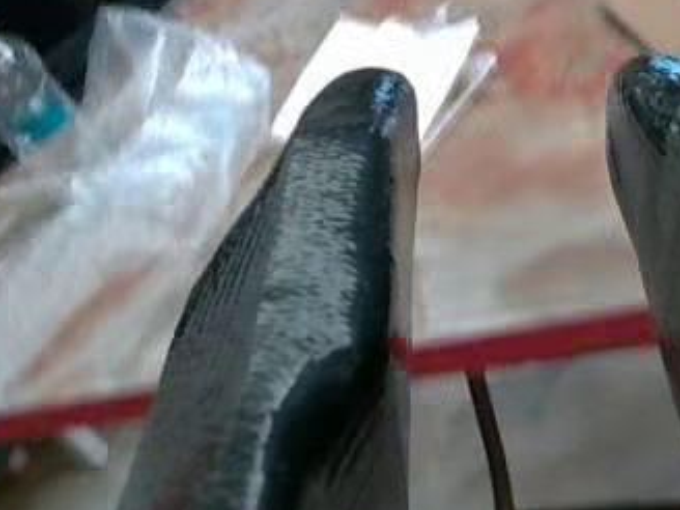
Q: Compute the depth of pixel column 567, row 13 in camera coordinates. In cm, please.
A: 38.0 cm
Q: Say the depth of pixel column 600, row 326. In cm, please.
A: 22.3 cm
Q: Which is at a greater distance from the camera, pixel column 27, row 301 or pixel column 477, row 100?
A: Pixel column 27, row 301
